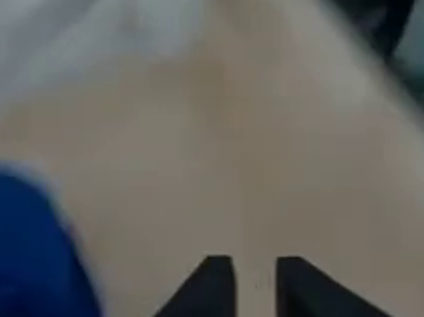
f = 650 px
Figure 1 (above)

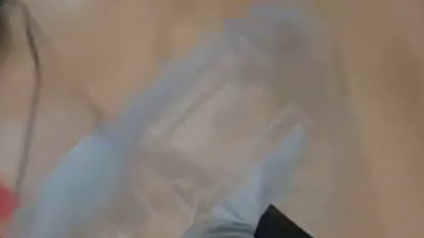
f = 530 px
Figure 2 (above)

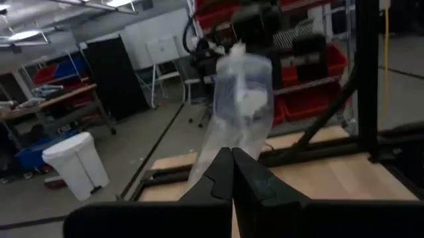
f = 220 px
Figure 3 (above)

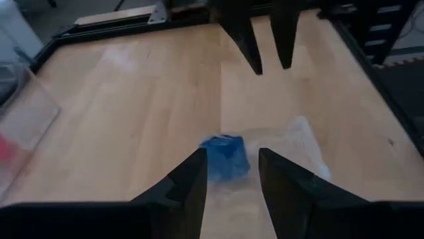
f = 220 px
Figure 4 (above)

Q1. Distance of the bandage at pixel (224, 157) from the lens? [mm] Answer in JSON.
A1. {"answer_mm": 248}

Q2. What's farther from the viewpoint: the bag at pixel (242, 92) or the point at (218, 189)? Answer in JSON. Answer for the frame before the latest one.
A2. {"answer": "bag at pixel (242, 92)"}

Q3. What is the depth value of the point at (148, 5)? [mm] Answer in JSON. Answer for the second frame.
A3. {"answer_mm": 487}

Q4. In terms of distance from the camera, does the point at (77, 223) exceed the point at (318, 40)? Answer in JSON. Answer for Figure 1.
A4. {"answer": false}

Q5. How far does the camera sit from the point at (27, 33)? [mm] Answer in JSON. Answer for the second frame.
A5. {"answer_mm": 542}

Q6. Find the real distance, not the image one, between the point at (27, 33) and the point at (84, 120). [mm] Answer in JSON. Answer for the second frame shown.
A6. {"answer_mm": 164}

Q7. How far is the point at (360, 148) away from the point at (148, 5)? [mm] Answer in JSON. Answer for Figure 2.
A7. {"answer_mm": 251}

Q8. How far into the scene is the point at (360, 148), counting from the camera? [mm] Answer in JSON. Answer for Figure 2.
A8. {"answer_mm": 324}

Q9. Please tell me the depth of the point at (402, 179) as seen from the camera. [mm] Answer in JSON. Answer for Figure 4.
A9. {"answer_mm": 248}

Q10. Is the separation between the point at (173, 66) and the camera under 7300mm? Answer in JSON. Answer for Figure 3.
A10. {"answer": true}

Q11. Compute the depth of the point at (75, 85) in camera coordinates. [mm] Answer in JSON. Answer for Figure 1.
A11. {"answer_mm": 312}

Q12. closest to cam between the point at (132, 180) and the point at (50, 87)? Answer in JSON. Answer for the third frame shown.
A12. {"answer": "point at (132, 180)"}

